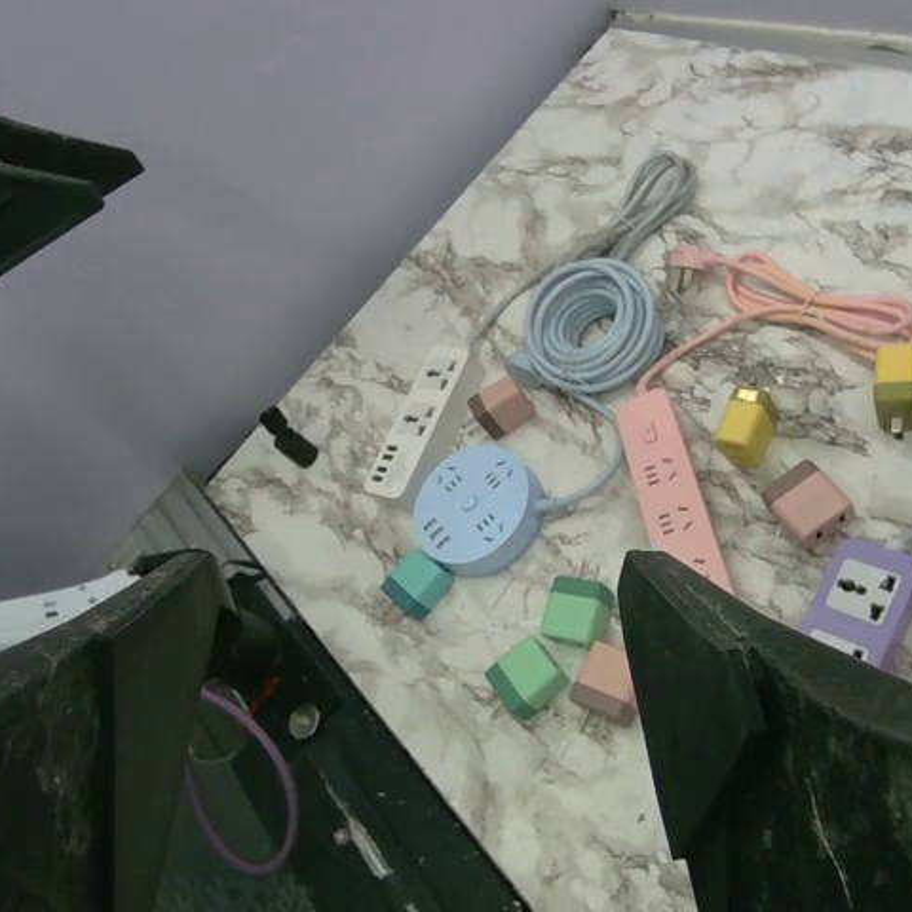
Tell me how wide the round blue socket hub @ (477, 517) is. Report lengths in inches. Best guess: 4.1in.
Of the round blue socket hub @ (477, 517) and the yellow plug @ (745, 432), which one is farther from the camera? The round blue socket hub, by depth.
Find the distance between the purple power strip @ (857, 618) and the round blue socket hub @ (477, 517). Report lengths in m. Roughly 0.289m.
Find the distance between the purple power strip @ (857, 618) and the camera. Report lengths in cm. 48.6cm from the camera.
